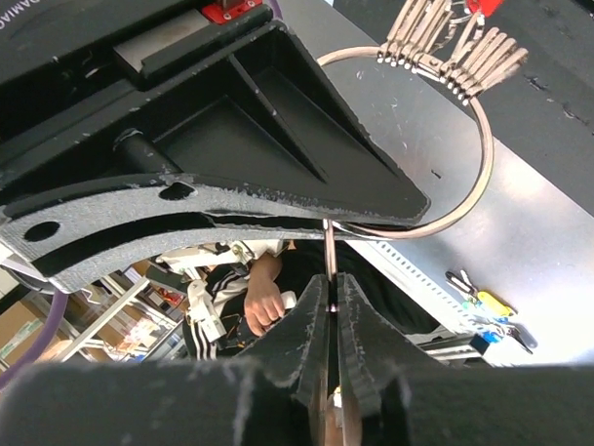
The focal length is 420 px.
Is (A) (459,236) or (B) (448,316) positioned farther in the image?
(B) (448,316)

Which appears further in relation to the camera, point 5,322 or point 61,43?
point 5,322

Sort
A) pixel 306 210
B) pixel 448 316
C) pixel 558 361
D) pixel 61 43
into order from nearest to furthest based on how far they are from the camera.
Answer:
pixel 61 43 < pixel 306 210 < pixel 558 361 < pixel 448 316

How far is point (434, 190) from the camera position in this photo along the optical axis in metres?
0.474

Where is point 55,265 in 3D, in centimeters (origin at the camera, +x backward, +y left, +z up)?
(-13.5, 7.3, -1.3)

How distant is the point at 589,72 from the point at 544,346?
0.428m

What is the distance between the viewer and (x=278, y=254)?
3.482 ft

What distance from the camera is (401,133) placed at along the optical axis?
444 mm

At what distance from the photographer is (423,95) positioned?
0.382 metres

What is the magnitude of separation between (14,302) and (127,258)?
9.146 feet

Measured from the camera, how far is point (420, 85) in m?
0.377

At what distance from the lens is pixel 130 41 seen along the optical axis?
12.2 cm

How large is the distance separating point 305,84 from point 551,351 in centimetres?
58.2

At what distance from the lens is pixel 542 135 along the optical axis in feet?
1.048

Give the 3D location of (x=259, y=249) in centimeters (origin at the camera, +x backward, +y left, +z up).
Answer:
(-104.3, 8.7, -6.5)

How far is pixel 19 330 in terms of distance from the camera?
2431 millimetres

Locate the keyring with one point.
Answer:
[482, 174]

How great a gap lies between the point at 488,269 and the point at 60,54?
520mm
